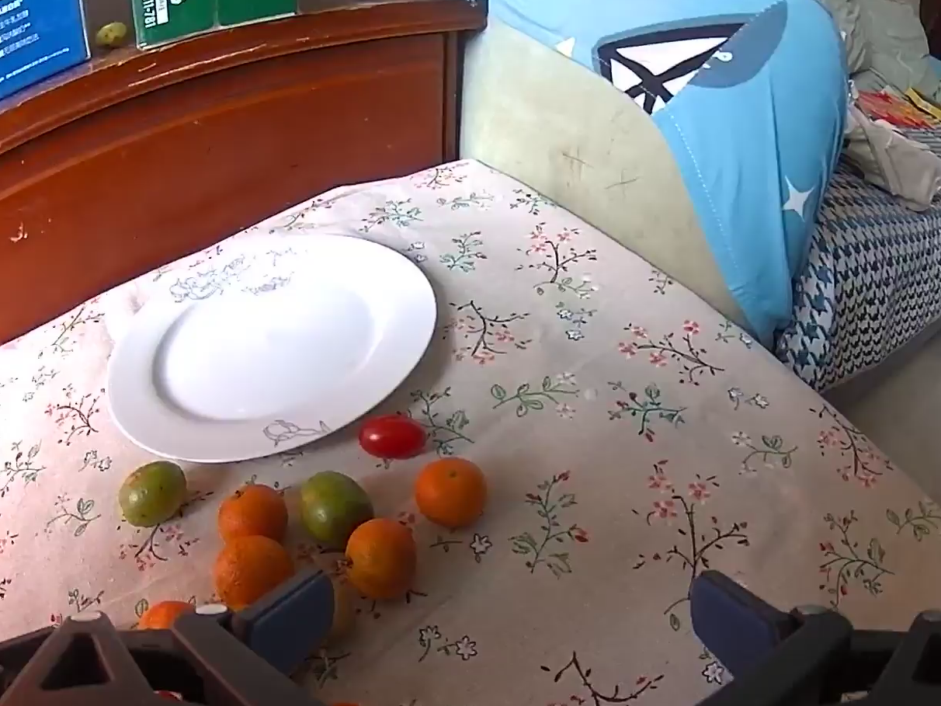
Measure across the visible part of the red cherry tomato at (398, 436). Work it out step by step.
Actual size ≈ 3.2 cm
Opposite edges: (359, 436), (425, 436)
Apparent size = 425 - 359 = 66 px
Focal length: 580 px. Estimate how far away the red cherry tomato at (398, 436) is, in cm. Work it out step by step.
Distance from the camera = focal length × actual size / apparent size = 580 × 3.2 / 66 = 28.1 cm
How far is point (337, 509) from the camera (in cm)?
22.4
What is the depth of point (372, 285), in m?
0.35
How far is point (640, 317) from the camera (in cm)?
33.9
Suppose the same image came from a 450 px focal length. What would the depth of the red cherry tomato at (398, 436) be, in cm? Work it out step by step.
Distance from the camera = focal length × actual size / apparent size = 450 × 3.2 / 66 = 21.8 cm
